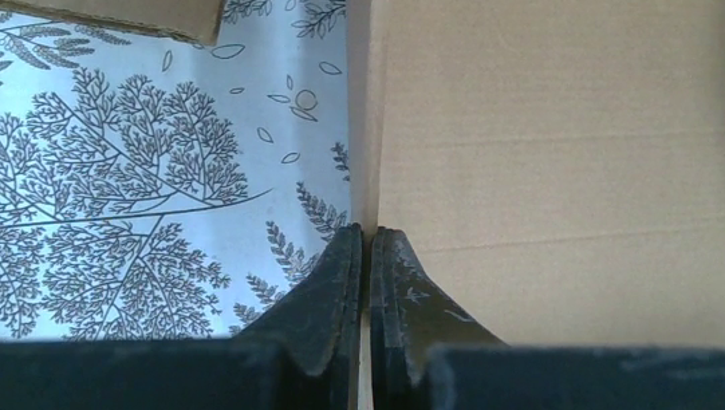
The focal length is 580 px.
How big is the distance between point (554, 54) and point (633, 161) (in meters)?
0.05

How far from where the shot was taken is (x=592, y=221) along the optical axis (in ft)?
0.71

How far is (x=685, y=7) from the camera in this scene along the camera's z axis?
0.678 ft

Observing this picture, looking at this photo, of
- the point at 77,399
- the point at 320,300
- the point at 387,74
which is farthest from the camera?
the point at 387,74

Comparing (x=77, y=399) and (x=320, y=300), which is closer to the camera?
(x=77, y=399)

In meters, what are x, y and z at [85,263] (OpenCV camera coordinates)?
(-0.097, 0.020, 0.207)

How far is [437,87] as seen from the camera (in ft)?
0.66

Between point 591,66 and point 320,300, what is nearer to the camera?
point 320,300

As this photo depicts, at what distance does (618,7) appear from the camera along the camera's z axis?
0.20 meters

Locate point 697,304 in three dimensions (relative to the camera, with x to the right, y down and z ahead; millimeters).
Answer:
(135, 40, 229)

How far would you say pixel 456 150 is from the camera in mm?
205

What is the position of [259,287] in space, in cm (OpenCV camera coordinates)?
(-3.8, 3.0, 21.5)

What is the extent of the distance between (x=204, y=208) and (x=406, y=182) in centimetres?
7.3

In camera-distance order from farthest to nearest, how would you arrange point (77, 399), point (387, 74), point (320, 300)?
point (387, 74)
point (320, 300)
point (77, 399)

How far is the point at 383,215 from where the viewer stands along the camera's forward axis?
207 millimetres

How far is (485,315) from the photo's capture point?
21.7cm

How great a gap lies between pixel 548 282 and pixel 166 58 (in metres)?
0.16

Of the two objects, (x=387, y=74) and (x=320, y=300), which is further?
(x=387, y=74)

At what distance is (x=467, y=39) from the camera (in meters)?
0.20

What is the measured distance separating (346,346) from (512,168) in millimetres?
148

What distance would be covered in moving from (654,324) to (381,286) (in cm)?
17.1

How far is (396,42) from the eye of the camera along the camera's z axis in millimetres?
195
